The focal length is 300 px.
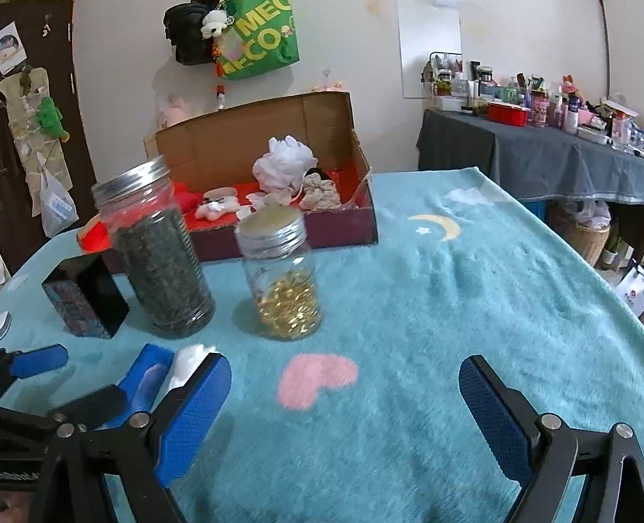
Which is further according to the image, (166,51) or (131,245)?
(166,51)

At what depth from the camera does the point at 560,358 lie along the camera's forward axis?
0.444 feet

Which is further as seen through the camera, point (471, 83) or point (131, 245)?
point (471, 83)

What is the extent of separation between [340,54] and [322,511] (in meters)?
1.42

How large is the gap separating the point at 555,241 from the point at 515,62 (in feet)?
4.60

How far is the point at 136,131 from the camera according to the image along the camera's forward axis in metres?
1.26

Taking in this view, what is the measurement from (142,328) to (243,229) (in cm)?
14.5

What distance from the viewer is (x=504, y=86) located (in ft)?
3.36

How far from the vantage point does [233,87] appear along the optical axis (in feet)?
3.84

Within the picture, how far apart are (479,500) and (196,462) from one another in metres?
0.14

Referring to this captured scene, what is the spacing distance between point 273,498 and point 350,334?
0.11 meters

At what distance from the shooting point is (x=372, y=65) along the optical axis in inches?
43.39

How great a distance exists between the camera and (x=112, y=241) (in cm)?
16.6

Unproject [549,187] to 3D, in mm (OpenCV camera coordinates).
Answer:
(667, -231, 674)

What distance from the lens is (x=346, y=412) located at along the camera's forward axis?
14.2 centimetres

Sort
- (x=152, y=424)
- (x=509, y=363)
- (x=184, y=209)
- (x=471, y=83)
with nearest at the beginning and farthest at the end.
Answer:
(x=152, y=424) → (x=509, y=363) → (x=184, y=209) → (x=471, y=83)

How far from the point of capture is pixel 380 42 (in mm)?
1039

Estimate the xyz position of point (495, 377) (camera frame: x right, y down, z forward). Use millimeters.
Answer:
(57, 38, 81)

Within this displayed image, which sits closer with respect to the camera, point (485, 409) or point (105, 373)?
point (485, 409)

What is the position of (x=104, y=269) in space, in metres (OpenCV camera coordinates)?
(-0.195, 0.005, 0.215)

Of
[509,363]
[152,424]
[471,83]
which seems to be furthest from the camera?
[471,83]

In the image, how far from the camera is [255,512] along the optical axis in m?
0.10

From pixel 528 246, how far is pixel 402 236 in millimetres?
132
